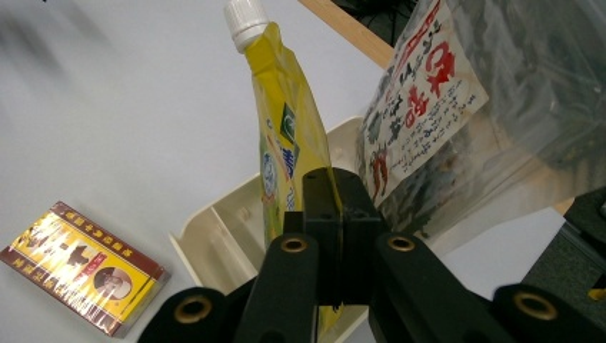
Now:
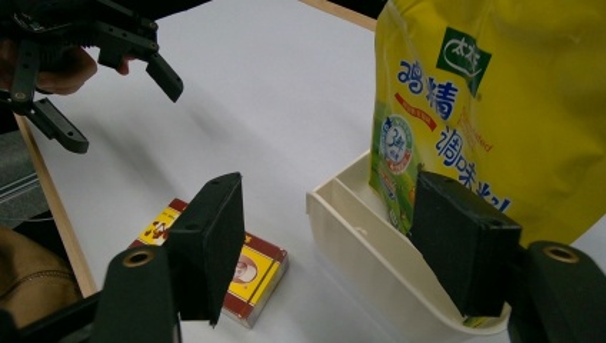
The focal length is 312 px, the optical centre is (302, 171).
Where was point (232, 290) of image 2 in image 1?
[102, 306]
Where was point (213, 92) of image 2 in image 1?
[125, 71]
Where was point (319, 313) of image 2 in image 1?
hidden
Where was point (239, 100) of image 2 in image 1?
[152, 85]
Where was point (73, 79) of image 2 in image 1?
out of view
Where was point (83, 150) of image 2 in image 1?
out of view
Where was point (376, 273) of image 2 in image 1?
hidden
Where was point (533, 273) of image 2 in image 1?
on the gripper
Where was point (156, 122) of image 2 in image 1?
[54, 102]
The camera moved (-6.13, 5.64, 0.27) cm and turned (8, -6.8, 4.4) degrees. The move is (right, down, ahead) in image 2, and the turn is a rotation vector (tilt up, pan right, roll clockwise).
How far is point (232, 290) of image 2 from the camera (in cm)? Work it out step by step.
In image 1: (102, 306)
Lens distortion: small
Corrected for the turn = (102, 306) rotated by (-8, 6.8, -4.4) degrees = (151, 364)
Parallax in x = 151 − 232 = -81 px
Pixels from centre = 151 − 302 = -151 px
Depth = (focal length × move right − pixels from centre × move ahead) ÷ parallax = (312 × (-6.13) − (-151) × 0.27) ÷ (-81) = (-1912.56 − (-40.77)) ÷ (-81) = -1871.79 ÷ (-81) = 23.1 cm
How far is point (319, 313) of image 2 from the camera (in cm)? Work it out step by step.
In image 1: hidden, so can't triangulate
Depth ≈ 23.7 cm
